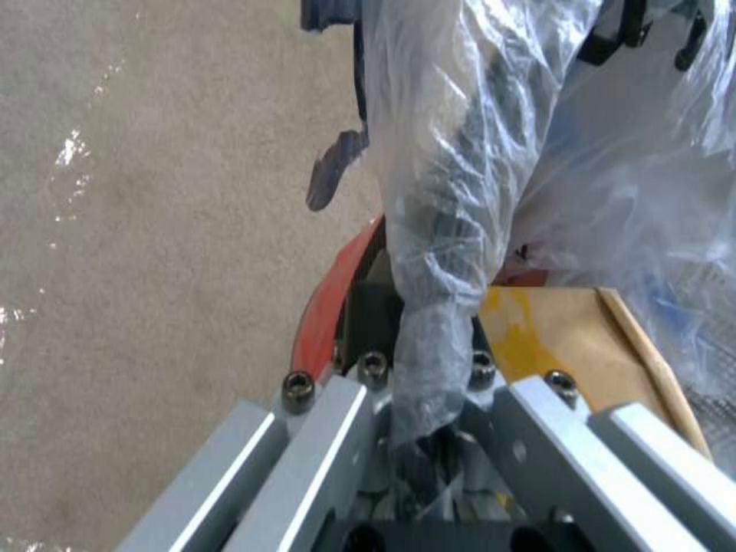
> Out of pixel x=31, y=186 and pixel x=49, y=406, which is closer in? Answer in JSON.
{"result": "pixel x=49, y=406"}
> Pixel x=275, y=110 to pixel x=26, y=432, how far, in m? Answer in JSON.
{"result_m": 0.419}
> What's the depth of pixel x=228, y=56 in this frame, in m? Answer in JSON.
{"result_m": 0.572}
